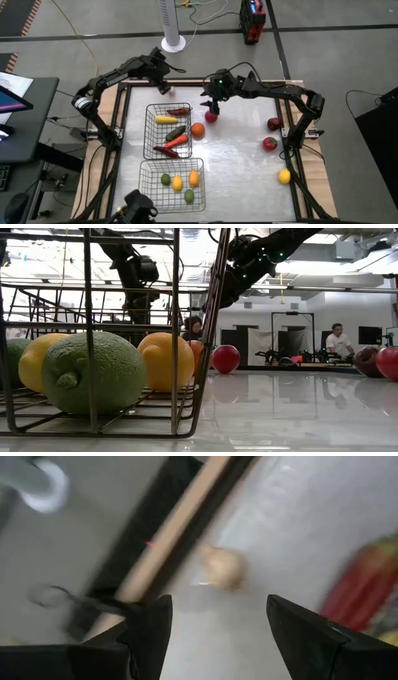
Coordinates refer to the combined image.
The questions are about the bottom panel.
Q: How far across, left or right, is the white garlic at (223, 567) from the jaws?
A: Right: 1.0 centimetres
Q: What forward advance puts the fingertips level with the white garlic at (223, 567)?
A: 8.0 centimetres
